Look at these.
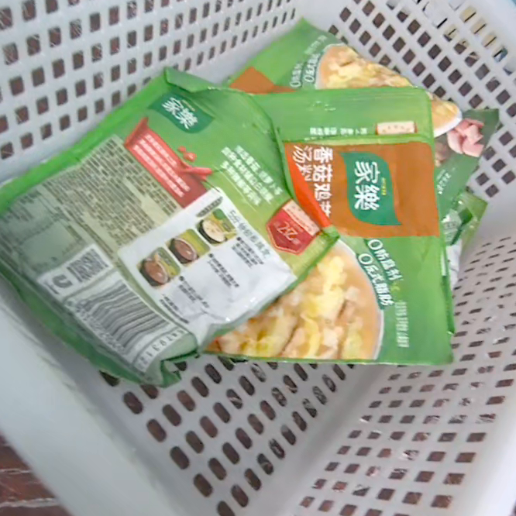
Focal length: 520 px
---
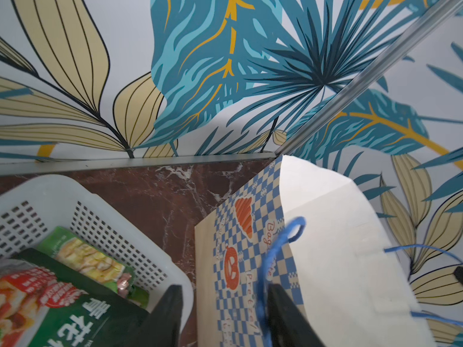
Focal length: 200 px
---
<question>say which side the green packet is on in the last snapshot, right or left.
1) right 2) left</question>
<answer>2) left</answer>
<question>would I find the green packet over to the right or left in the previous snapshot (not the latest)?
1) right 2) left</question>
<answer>2) left</answer>
